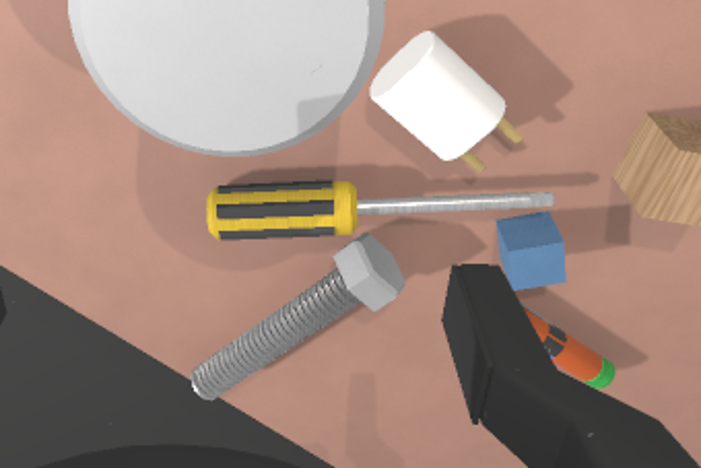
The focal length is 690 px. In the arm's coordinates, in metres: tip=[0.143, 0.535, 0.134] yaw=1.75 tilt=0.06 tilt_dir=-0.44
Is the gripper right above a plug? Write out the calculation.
Plug: pixel (440, 99)
Where the gripper would land: (262, 25)
Gap right in the picture ~ 0.068 m
Gap up in the picture ~ -0.018 m
Picture right, in the arm's axes = (cos(yaw), sin(yaw)) = (cos(1.75), sin(1.75)) = (-0.178, 0.984)
Picture up, in the arm's axes = (-sin(yaw), cos(yaw)) = (-0.984, -0.178)
Move = gap right * picture right + gap up * picture up = 0.068 * (-0.178, 0.984) + (-0.018) * (-0.984, -0.178) = (0.006, 0.070) m
Goal = tip + move = (0.143, 0.535) + (0.006, 0.070) = (0.149, 0.605) m
Distance to move = sqrt(0.006**2 + 0.070**2) = 0.070 m
Lined up (within 0.02 m)? 0.070 >= 0.02, so no
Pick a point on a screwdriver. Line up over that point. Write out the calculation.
Screwdriver: pixel (328, 209)
Where the gripper would land: (262, 25)
Gap right in the picture ~ 0.030 m
Gap up in the picture ~ -0.070 m
Picture right, in the arm's axes = (cos(yaw), sin(yaw)) = (cos(1.75), sin(1.75)) = (-0.178, 0.984)
Picture up, in the arm's axes = (-sin(yaw), cos(yaw)) = (-0.984, -0.178)
Move = gap right * picture right + gap up * picture up = 0.030 * (-0.178, 0.984) + (-0.070) * (-0.984, -0.178) = (0.064, 0.042) m
Goal = tip + move = (0.143, 0.535) + (0.064, 0.042) = (0.207, 0.577) m
Distance to move = sqrt(0.064**2 + 0.042**2) = 0.077 m
Already lined up (within 0.02 m)? 0.077 >= 0.02, so no
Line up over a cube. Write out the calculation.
Cube: pixel (530, 250)
Where the gripper would land: (262, 25)
Gap right in the picture ~ 0.118 m
Gap up in the picture ~ -0.088 m
Picture right, in the arm's axes = (cos(yaw), sin(yaw)) = (cos(1.75), sin(1.75)) = (-0.178, 0.984)
Picture up, in the arm's axes = (-sin(yaw), cos(yaw)) = (-0.984, -0.178)
Move = gap right * picture right + gap up * picture up = 0.118 * (-0.178, 0.984) + (-0.088) * (-0.984, -0.178) = (0.066, 0.132) m
Goal = tip + move = (0.143, 0.535) + (0.066, 0.132) = (0.209, 0.667) m
Distance to move = sqrt(0.066**2 + 0.132**2) = 0.148 m
Already lined up (within 0.02 m)? 0.148 >= 0.02, so no
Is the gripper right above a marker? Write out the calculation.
Marker: pixel (572, 353)
Where the gripper would land: (262, 25)
Gap right in the picture ~ 0.156 m
Gap up in the picture ~ -0.158 m
Picture right, in the arm's axes = (cos(yaw), sin(yaw)) = (cos(1.75), sin(1.75)) = (-0.178, 0.984)
Picture up, in the arm's axes = (-sin(yaw), cos(yaw)) = (-0.984, -0.178)
Move = gap right * picture right + gap up * picture up = 0.156 * (-0.178, 0.984) + (-0.158) * (-0.984, -0.178) = (0.128, 0.182) m
Goal = tip + move = (0.143, 0.535) + (0.128, 0.182) = (0.271, 0.717) m
Distance to move = sqrt(0.128**2 + 0.182**2) = 0.223 m
Lined up (within 0.02 m)? 0.223 >= 0.02, so no
